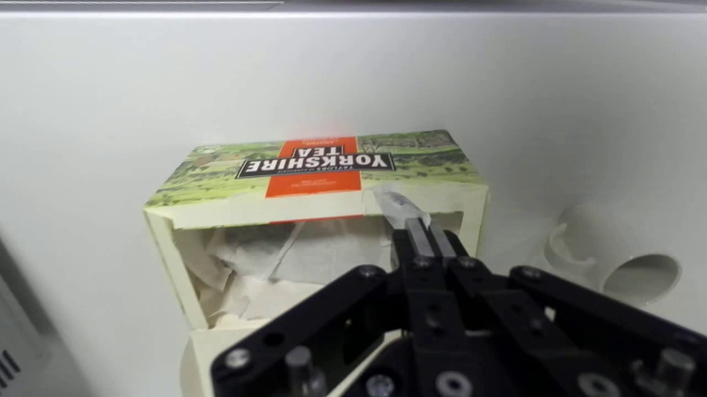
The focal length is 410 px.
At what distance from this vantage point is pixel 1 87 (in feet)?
1.157

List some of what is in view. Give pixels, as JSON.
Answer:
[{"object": "pale teabag", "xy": [402, 205]}]

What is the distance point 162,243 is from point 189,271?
0.039 meters

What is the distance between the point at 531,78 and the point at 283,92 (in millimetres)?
223

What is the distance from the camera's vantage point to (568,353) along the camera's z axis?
0.085m

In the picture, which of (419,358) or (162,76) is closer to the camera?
(419,358)

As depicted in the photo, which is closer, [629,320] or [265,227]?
[629,320]

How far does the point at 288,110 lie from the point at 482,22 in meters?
0.183

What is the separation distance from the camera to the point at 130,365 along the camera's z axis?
0.539m

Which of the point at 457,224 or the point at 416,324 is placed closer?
the point at 416,324

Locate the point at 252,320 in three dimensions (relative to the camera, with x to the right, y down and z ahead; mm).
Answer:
(-90, 105, 354)

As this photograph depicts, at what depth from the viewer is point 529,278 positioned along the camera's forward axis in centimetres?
12.2

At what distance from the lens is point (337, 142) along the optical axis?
1.204ft

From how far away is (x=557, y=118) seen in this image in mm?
386

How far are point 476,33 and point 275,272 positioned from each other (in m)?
0.275

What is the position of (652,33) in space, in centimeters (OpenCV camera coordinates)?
(25.6, -14.4, 35.0)

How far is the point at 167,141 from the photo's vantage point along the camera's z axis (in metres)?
0.382

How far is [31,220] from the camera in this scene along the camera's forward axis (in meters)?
0.421
